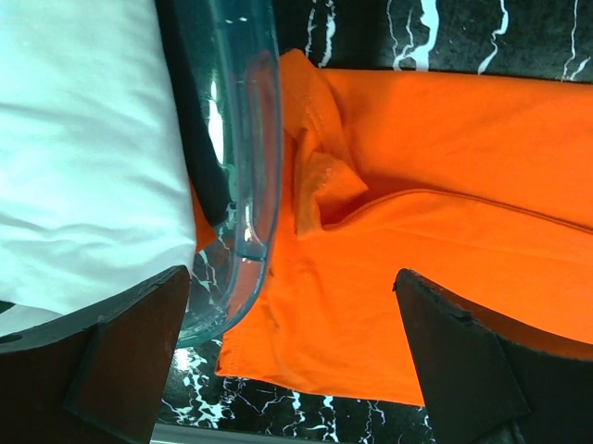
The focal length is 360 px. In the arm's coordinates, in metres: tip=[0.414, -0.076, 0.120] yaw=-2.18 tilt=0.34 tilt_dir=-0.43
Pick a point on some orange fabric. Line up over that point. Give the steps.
Orange fabric: pixel (451, 178)
Going straight down, the gripper lands at: (301, 203)
Error right in the picture: about 0.094 m
Error up in the picture: about 0.003 m
Picture right, in the arm's axes = (cos(yaw), sin(yaw)) = (cos(-2.18), sin(-2.18)) = (-0.572, -0.820)
Picture up, in the arm's axes = (-sin(yaw), cos(yaw)) = (0.820, -0.572)
Move = error right * picture right + error up * picture up = 0.094 * (-0.572, -0.820) + 0.003 * (0.820, -0.572) = (-0.051, -0.079) m
Target = tip + move = (0.414, -0.076) + (-0.051, -0.079) = (0.363, -0.155) m
Length of the move = sqrt((-0.051)^2 + (-0.079)^2) = 0.094 m
Lined up to begin with (within 0.02 m)? 0.094 >= 0.02, so no
